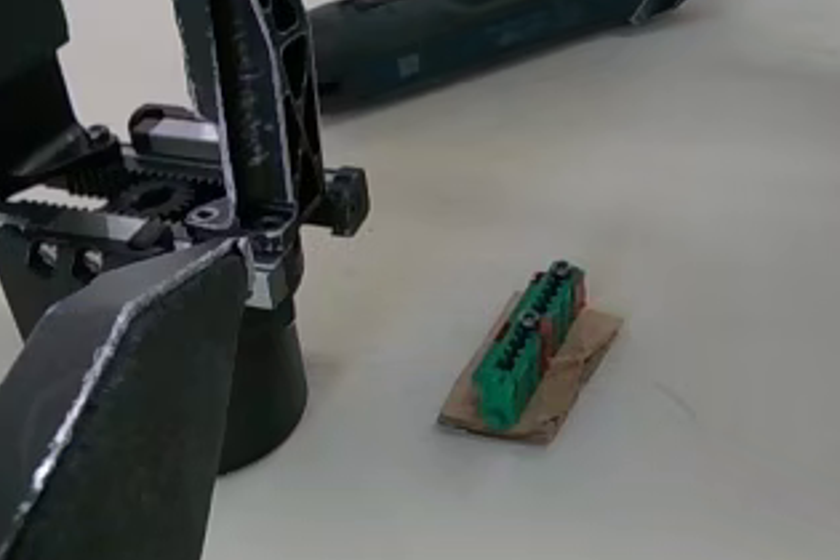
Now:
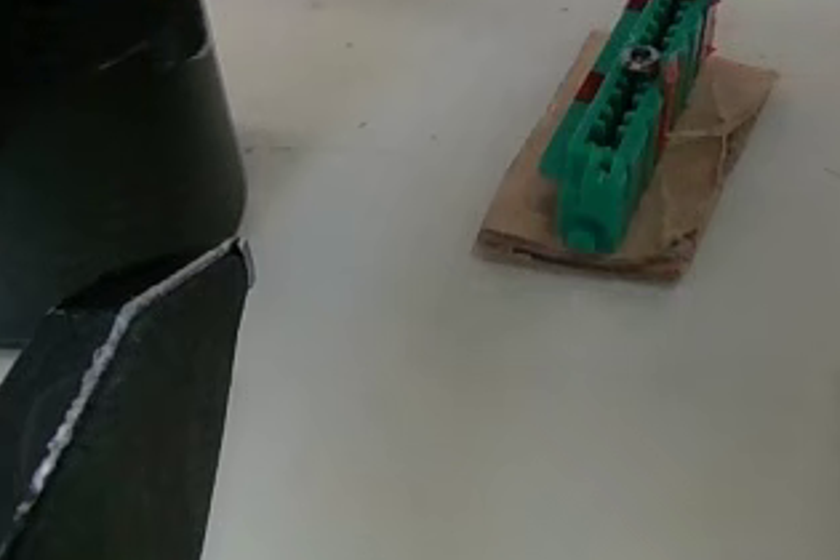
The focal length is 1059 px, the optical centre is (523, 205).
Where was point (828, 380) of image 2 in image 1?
[624, 502]
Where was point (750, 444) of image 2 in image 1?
[575, 535]
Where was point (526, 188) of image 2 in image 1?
[464, 392]
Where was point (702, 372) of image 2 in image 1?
[555, 497]
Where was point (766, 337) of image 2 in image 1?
[594, 478]
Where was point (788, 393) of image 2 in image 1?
[600, 509]
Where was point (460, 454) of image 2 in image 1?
[418, 538]
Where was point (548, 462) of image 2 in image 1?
[464, 543]
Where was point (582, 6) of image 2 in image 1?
[516, 268]
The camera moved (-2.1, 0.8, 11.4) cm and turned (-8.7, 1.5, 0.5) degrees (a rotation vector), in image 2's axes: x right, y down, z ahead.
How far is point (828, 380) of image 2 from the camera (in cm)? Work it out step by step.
Same point in image 1: (624, 502)
Lens distortion: small
With the camera's turn undone = (624, 502) rotated by (8.7, -1.5, -0.5) degrees = (595, 333)
Parallax in x = 595 - 828 = -233 px
Pixels from centre = 595 - 523 = 72 px
Depth = (focal length * move right - pixels from centre * move ahead) / parallax = (1059 * (-2.1) - 72 * 11.4) / (-233) = (-2223.9 - 820.8) / (-233) = -3044.7 / (-233) = 13.1 cm
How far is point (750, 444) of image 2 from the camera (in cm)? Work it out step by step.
Same point in image 1: (575, 535)
Lens distortion: small
With the camera's turn undone = (575, 535) rotated by (8.7, -1.5, -0.5) degrees = (548, 365)
Parallax in x = 548 - 750 = -202 px
Pixels from centre = 548 - 523 = 25 px
Depth = (focal length * move right - pixels from centre * move ahead) / parallax = (1059 * (-2.1) - 25 * 11.4) / (-202) = (-2223.9 - 285) / (-202) = -2508.9 / (-202) = 12.4 cm
